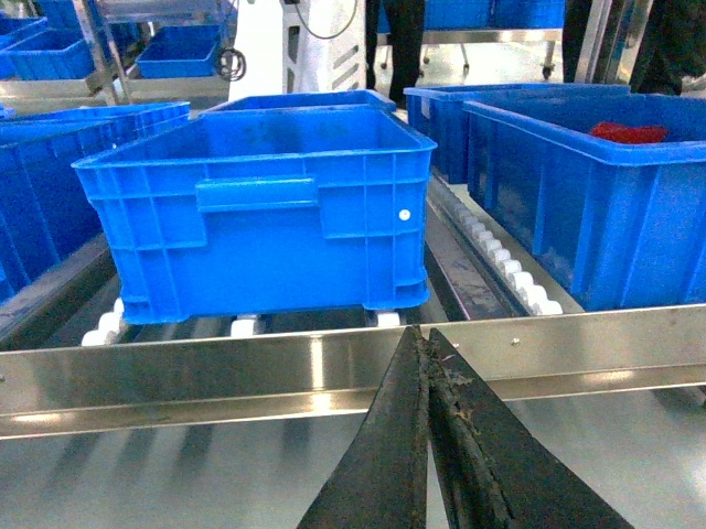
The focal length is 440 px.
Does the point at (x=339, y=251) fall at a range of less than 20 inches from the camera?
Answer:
yes
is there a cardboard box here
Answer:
no
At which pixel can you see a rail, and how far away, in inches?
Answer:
(x=200, y=376), 15.4 inches
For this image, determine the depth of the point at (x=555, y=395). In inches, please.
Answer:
From where the picture was taken, the point at (x=555, y=395) is about 16.4 inches away.
